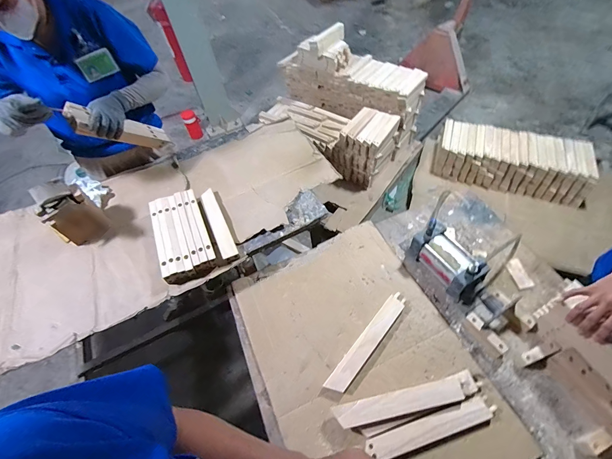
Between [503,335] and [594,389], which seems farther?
[503,335]

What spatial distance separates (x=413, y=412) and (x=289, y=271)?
1.529 feet

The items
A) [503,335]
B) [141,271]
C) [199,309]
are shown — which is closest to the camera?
[503,335]

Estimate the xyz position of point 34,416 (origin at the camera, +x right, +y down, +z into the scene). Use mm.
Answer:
(-196, 135, 220)

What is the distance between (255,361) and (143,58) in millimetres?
1044

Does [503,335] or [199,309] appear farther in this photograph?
[199,309]

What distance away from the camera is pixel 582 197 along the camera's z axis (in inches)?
67.72

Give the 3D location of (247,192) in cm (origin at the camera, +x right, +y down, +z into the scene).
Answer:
(-19.3, -12.3, 100.8)

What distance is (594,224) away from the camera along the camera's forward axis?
167.6 centimetres

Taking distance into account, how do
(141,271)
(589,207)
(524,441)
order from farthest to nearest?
(589,207), (141,271), (524,441)

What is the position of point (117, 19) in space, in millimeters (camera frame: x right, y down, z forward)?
(-547, -610, 889)

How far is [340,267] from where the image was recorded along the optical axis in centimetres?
90.5

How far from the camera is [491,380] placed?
71.3cm

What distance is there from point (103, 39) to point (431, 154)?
1893 mm

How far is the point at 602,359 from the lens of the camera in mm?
645

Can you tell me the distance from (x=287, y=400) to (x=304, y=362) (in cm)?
9.4

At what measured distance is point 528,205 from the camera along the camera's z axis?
181.4 cm

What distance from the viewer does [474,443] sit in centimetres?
63.9

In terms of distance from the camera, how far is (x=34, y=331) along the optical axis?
0.83 metres

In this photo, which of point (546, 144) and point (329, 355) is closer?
point (329, 355)

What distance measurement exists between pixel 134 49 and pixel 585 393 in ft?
5.00

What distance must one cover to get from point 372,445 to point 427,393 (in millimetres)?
160

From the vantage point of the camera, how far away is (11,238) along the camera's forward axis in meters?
1.02
